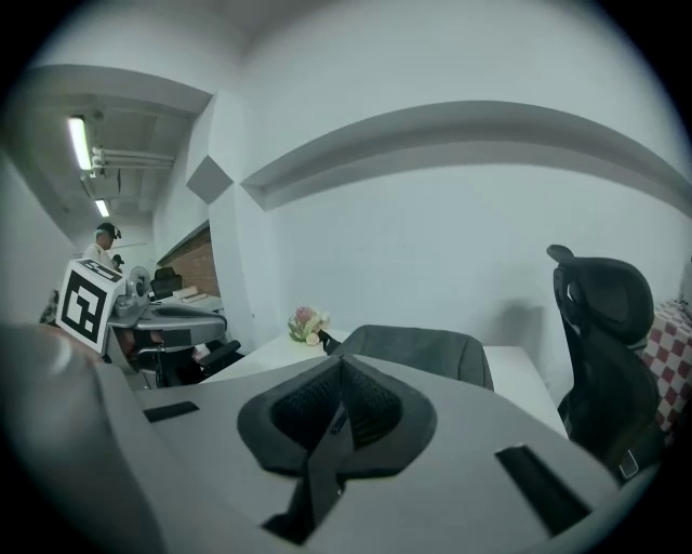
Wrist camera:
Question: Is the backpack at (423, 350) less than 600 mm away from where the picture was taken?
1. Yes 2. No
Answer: 1.

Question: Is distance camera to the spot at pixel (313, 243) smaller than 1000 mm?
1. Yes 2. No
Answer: 1.

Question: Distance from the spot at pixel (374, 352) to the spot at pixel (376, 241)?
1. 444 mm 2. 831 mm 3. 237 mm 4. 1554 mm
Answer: 1.

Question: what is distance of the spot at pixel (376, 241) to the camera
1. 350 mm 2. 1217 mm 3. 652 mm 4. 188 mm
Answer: 3.

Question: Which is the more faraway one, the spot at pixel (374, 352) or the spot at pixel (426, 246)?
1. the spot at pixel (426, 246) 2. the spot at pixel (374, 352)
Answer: 1.

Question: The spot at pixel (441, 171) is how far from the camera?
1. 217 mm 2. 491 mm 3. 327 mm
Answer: 2.

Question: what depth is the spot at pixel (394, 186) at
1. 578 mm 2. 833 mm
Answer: 1.

